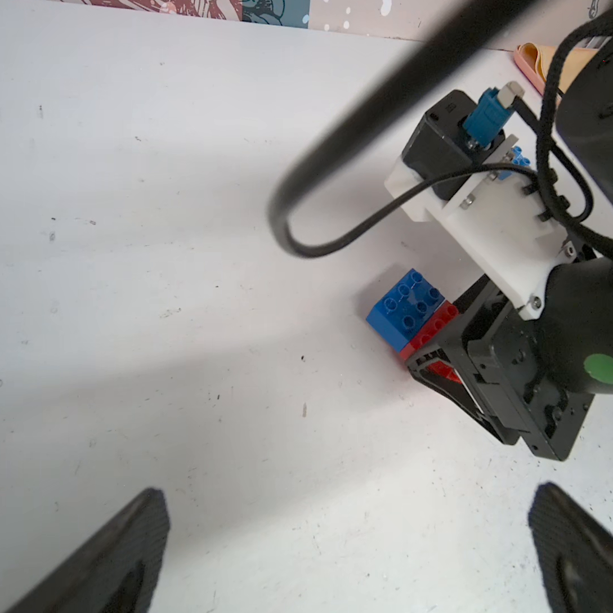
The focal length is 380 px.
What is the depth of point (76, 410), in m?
0.211
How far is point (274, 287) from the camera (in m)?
0.283
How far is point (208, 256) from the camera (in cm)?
28.1
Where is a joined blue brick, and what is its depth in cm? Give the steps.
Pixel: (398, 316)
Opposite edges: (380, 335), (430, 284)
Apparent size = sqrt((430 - 380)^2 + (335 - 284)^2) = 71 px
Real size ≈ 5.0 cm
Distance = focal length * real size / apparent size = 380 * 5.0 / 71 = 26.8 cm
